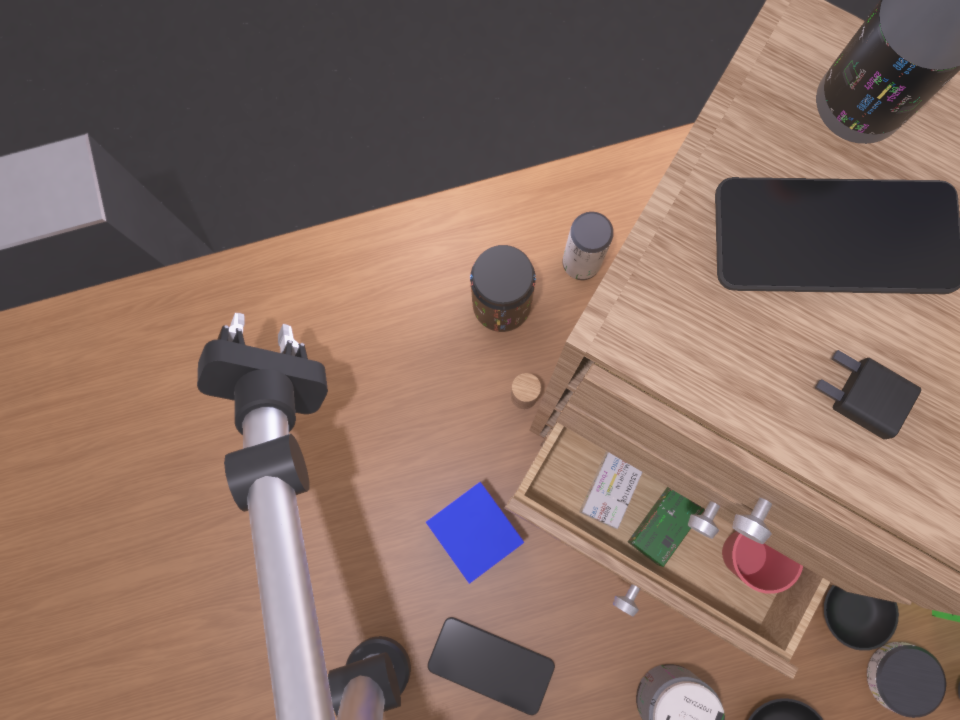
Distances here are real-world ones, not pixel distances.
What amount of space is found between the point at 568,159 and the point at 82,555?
84.1 centimetres

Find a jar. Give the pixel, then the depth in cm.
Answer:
(502, 288), 104.0 cm

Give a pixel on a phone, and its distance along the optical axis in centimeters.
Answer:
(491, 666), 110.2 centimeters

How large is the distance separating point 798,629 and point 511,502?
30.7 cm

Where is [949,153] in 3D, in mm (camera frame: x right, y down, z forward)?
(316, -139, 588)

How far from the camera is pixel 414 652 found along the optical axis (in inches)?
43.85

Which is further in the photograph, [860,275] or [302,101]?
[302,101]

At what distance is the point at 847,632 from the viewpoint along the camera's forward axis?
1.104m

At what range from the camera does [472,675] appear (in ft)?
3.609

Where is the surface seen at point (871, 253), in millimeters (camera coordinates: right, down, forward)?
(254, -69, 568)

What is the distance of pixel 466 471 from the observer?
115.3cm

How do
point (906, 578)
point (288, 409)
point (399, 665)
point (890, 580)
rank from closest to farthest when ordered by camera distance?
point (906, 578), point (890, 580), point (288, 409), point (399, 665)

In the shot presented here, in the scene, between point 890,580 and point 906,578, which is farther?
point 890,580

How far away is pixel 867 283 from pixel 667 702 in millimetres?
608

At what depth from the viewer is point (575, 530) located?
2.874 feet

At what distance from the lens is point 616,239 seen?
47.47 inches

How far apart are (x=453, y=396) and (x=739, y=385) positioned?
64.1cm

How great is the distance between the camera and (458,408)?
116.8 centimetres

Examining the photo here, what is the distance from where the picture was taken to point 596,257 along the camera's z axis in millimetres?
1090
